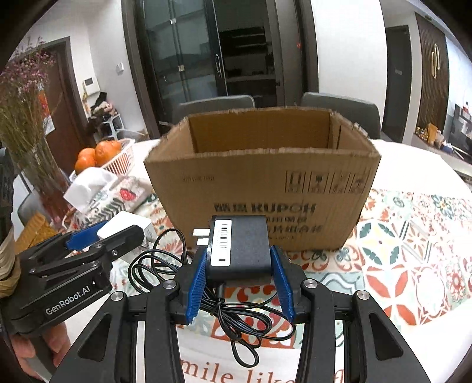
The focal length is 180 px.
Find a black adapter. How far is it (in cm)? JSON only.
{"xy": [238, 253], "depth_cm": 10.8}
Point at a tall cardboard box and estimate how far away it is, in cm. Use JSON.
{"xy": [302, 168], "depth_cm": 14.7}
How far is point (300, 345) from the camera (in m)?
0.14
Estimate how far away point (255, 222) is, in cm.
12.3
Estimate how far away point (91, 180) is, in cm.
27.1
